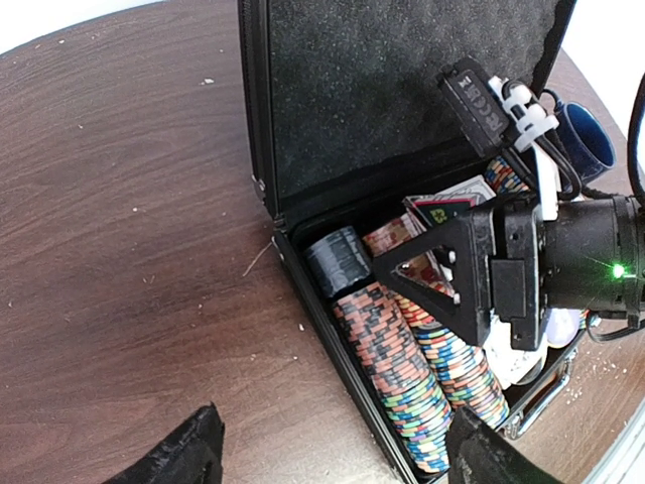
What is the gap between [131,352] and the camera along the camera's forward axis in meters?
0.20

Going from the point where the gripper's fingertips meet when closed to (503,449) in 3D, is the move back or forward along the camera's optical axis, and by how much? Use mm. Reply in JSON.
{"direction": "back", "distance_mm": 29}

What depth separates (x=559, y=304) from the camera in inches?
5.45

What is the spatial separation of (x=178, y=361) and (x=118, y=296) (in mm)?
63

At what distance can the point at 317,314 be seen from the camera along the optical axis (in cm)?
20.4

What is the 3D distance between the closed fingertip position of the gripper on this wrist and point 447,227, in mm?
99

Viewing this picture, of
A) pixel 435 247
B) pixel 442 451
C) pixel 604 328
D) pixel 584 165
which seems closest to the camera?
pixel 435 247

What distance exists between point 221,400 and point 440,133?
0.26 m

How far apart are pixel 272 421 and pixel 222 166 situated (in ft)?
0.63

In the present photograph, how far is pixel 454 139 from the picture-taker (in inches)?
10.77

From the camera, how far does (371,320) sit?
19.8cm

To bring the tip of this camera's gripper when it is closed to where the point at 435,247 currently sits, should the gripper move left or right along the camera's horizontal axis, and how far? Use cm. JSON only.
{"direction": "right", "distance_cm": 4.9}

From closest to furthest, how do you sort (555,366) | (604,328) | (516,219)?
(516,219), (555,366), (604,328)

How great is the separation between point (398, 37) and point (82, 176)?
256mm

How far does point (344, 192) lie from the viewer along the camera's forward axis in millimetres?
226

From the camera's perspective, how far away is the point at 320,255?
212mm

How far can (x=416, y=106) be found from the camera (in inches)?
8.77

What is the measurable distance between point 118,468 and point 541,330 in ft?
0.88

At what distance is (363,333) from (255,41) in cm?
16.6

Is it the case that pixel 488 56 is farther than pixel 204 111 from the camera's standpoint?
No

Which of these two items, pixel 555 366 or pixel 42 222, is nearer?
pixel 42 222

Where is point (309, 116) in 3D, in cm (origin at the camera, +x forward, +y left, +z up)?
(18.2, 1.2, 7.6)

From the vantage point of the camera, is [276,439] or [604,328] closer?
[276,439]

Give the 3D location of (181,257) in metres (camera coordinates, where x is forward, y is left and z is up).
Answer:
(0.225, 0.106, -0.004)

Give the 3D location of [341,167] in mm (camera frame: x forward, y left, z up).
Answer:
(224, -6, 57)

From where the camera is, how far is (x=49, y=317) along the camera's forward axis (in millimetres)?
184

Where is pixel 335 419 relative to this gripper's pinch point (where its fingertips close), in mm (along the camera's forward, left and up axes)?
(122, -1, -63)
